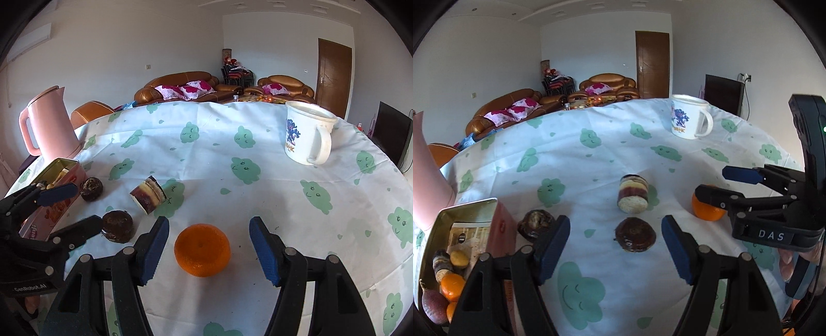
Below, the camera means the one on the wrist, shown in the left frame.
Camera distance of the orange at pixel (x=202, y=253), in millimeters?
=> 111 millimeters.
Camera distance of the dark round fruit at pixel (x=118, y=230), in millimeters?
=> 142 millimeters.
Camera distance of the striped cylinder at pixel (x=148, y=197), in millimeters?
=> 169 millimeters.
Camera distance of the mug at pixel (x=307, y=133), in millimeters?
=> 209 millimeters.
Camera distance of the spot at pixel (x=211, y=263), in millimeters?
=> 110 millimeters.
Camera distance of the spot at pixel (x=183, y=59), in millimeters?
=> 2658 millimeters.
